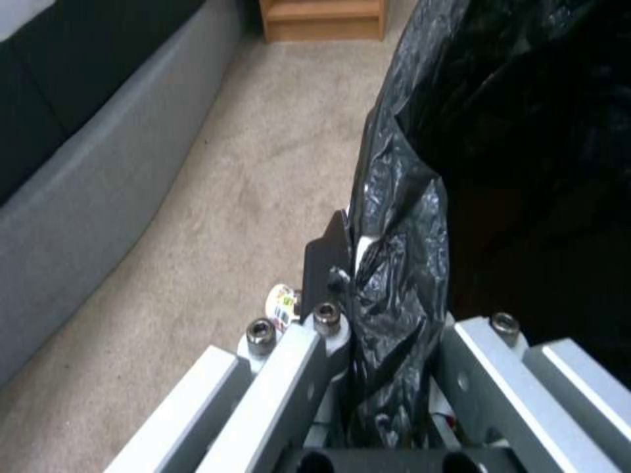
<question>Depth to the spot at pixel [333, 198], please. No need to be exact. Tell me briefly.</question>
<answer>Close to 652 mm.</answer>
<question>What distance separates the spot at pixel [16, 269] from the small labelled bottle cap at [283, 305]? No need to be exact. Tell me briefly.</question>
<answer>Approximately 399 mm.</answer>
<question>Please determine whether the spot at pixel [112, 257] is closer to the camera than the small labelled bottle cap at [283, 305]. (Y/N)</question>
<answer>N</answer>
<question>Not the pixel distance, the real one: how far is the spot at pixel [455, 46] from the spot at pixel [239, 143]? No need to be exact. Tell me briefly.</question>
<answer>I get 732 mm.</answer>
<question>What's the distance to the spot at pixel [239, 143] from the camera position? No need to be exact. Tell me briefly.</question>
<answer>804 mm.</answer>
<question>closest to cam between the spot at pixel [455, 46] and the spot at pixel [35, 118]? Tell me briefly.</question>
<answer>Looks like the spot at pixel [455, 46].</answer>
